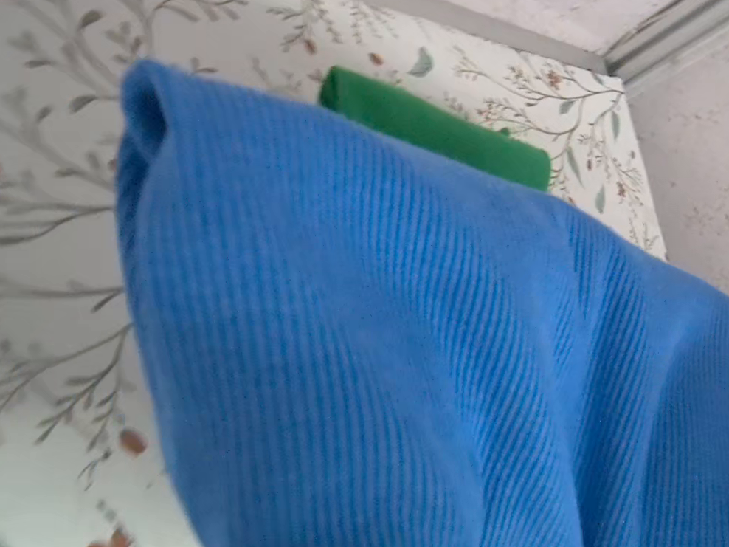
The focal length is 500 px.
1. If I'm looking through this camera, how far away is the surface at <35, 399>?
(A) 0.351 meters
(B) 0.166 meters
(B) 0.166 meters
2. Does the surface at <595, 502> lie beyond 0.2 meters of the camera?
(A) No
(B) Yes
(A) No
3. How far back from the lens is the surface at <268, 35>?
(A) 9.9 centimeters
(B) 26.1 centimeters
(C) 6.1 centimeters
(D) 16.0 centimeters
(B) 26.1 centimeters
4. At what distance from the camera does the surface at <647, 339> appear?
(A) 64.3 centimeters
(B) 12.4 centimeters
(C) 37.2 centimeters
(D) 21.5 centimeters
(B) 12.4 centimeters
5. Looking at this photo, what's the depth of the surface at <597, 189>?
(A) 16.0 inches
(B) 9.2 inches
(A) 16.0 inches
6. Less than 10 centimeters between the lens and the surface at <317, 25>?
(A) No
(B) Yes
(A) No
